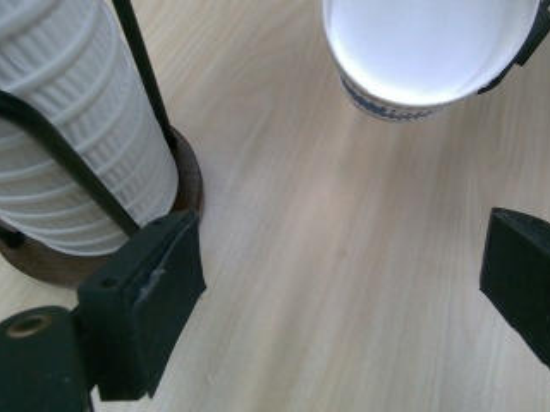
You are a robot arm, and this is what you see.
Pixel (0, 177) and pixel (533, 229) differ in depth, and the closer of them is pixel (533, 229).
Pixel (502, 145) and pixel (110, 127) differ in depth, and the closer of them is pixel (110, 127).
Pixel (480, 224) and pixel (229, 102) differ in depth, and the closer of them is pixel (480, 224).
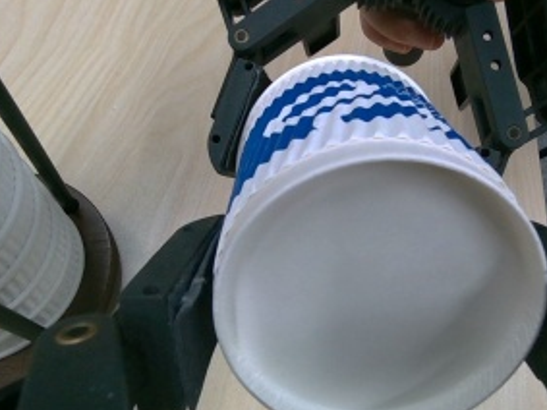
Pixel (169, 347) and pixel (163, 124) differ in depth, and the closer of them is pixel (169, 347).
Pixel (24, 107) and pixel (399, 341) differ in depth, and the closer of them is pixel (399, 341).
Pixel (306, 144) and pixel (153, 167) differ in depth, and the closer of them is pixel (306, 144).
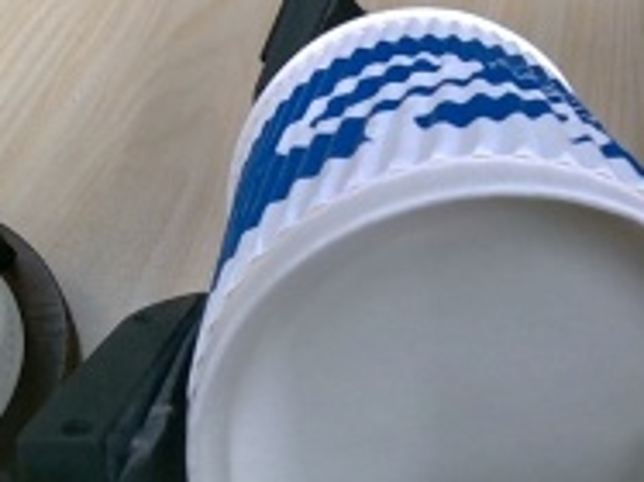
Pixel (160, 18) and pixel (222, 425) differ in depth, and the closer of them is pixel (222, 425).
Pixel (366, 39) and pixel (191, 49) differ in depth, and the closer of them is pixel (366, 39).
